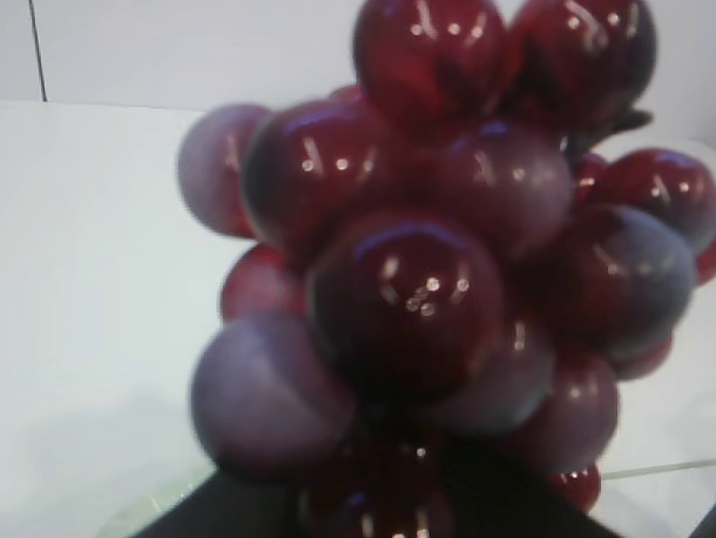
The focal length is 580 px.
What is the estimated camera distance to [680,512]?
0.371 meters

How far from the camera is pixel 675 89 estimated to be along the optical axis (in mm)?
910

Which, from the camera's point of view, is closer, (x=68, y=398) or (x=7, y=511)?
(x=7, y=511)

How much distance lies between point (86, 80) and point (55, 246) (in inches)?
12.34

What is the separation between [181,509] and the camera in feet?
0.232

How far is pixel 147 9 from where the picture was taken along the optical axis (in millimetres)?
676

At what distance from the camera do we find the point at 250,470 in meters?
0.071

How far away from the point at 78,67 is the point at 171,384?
0.496 m

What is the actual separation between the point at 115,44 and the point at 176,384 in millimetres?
489

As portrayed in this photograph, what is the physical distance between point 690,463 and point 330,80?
2.018ft

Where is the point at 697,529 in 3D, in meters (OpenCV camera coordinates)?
(0.151, 0.115, 0.263)

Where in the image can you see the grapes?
(439, 267)

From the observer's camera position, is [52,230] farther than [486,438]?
Yes

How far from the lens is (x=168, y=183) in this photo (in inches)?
24.12

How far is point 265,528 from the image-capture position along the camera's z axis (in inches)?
2.59

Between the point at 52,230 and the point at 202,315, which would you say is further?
the point at 52,230

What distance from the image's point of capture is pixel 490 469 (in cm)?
7.9

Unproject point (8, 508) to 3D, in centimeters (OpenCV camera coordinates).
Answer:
(-18.2, 12.4, 30.9)
